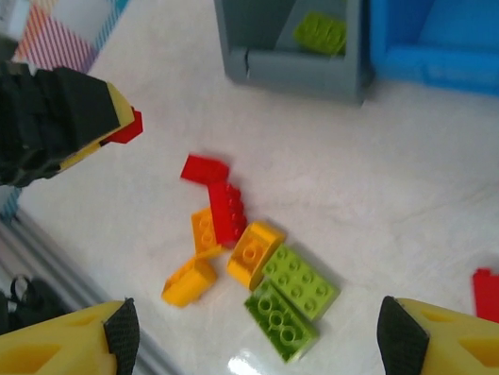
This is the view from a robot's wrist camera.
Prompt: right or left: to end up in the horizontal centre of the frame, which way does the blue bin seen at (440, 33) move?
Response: left

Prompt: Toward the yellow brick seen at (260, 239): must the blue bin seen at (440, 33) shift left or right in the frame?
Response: left

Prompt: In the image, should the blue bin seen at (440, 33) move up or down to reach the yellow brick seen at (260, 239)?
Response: down

